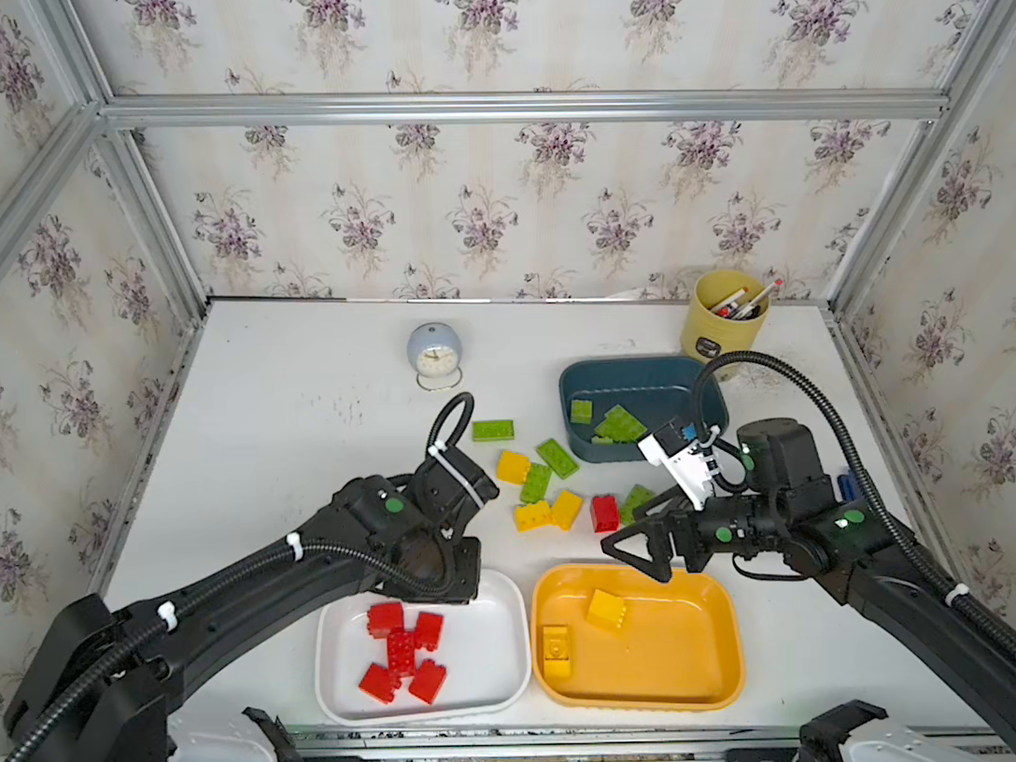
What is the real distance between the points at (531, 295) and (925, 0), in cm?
72.1
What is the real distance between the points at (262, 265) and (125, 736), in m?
0.95
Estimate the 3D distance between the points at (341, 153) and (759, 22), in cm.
64.5
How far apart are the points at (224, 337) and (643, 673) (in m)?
0.86
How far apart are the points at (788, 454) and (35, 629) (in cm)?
89.6
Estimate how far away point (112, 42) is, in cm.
95.7
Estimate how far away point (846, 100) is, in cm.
100.3
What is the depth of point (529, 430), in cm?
105.3
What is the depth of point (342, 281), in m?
1.24
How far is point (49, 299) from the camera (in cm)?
88.7
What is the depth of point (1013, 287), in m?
0.90
